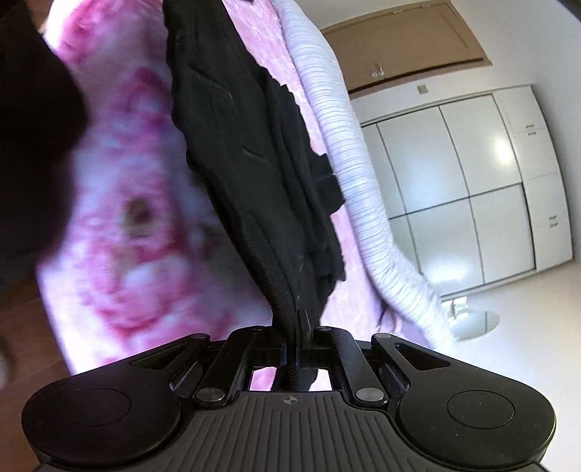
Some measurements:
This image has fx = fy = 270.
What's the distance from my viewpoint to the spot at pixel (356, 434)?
Close to 4.6 cm.

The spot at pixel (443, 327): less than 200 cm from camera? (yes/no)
yes

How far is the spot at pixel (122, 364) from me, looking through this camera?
The depth is 6.2 cm.

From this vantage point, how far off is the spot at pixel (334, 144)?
Depth: 70.7 cm.

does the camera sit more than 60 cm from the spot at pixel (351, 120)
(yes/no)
yes

